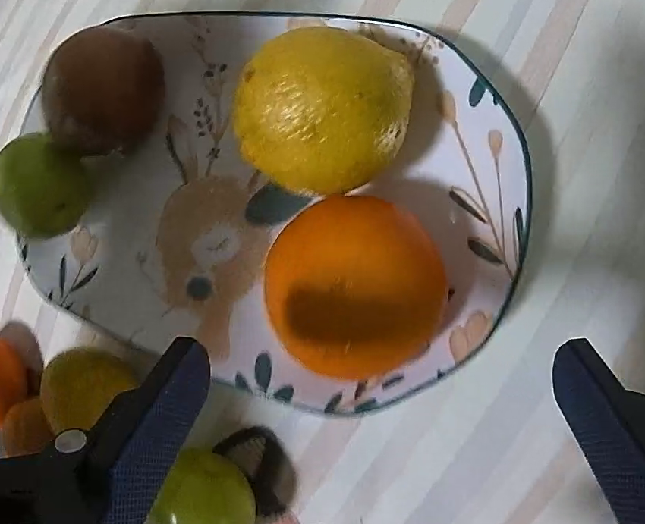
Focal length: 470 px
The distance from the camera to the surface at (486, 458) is 18.4 centimeters.
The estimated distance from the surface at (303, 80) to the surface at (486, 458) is 16.9 centimeters.
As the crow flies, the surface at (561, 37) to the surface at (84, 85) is 21.3 centimeters.
